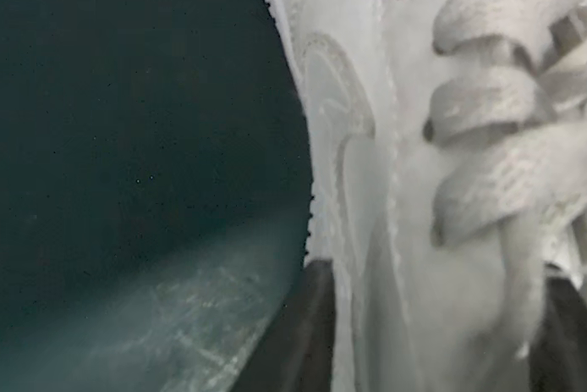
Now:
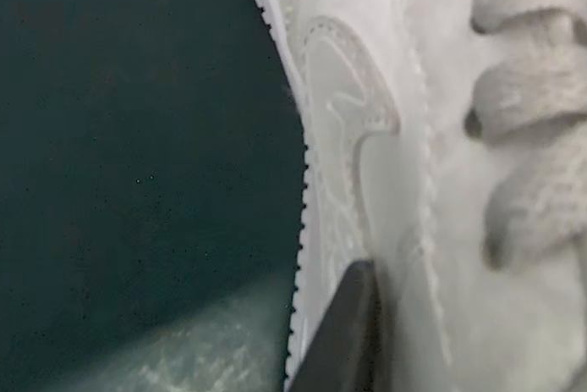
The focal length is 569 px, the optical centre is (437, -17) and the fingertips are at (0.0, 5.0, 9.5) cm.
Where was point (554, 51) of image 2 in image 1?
[491, 71]
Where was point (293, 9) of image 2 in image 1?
[295, 24]
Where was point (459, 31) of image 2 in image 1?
[423, 52]
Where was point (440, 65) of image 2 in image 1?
[407, 80]
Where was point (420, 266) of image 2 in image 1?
[387, 247]
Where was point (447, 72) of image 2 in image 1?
[412, 86]
